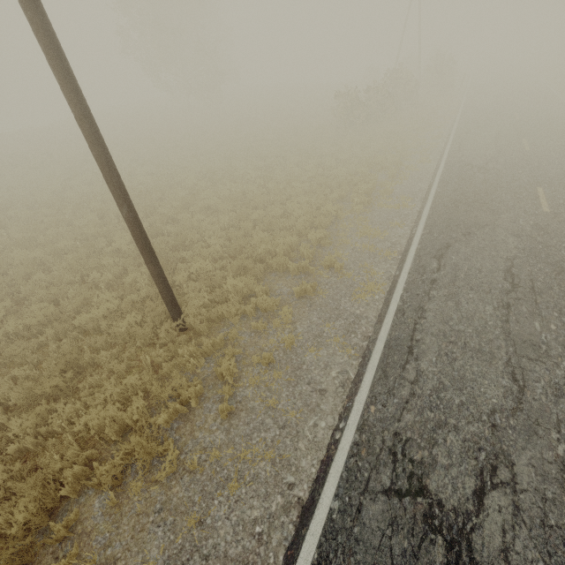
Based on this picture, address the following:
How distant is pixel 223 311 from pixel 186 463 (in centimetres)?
308

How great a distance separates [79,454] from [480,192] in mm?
14730

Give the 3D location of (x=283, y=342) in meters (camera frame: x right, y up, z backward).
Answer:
(0.03, -1.39, -6.60)

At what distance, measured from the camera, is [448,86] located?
29203 millimetres

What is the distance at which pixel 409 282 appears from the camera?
761cm

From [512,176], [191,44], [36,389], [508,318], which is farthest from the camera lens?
[191,44]

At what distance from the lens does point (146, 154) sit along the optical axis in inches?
805

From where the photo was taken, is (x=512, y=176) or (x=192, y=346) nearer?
(x=192, y=346)

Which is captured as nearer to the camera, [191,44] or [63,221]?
[63,221]

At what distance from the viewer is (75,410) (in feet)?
18.5

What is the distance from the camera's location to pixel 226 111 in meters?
32.4

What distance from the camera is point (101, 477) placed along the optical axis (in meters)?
4.37

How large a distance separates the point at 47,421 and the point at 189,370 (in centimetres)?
294

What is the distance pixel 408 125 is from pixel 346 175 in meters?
11.5

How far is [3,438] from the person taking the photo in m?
5.40

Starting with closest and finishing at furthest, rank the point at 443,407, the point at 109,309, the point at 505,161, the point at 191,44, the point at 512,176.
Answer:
the point at 443,407 < the point at 109,309 < the point at 512,176 < the point at 505,161 < the point at 191,44

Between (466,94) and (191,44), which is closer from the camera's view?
(466,94)

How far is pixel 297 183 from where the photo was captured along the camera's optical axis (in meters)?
13.4

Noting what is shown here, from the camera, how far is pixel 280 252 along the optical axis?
29.7ft

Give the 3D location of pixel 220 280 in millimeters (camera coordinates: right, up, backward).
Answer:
(-1867, 66, -8477)

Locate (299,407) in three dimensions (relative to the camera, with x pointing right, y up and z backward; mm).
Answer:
(329, -2387, -5398)
